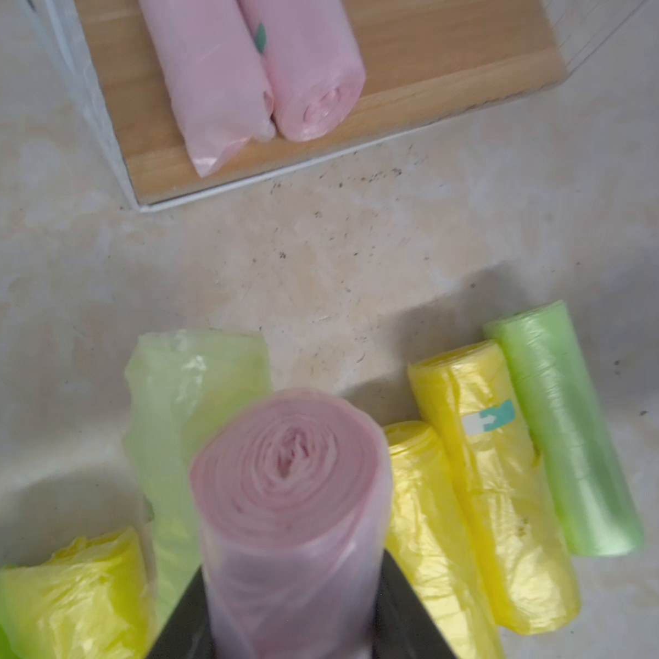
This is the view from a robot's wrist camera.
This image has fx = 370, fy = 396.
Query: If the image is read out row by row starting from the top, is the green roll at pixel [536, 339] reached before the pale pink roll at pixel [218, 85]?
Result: no
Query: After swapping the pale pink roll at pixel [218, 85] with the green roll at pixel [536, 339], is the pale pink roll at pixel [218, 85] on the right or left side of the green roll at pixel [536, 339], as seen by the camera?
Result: right
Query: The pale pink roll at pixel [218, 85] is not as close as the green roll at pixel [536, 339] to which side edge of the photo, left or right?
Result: right
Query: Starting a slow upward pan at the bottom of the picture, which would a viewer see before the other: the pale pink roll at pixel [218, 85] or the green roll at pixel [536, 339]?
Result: the green roll
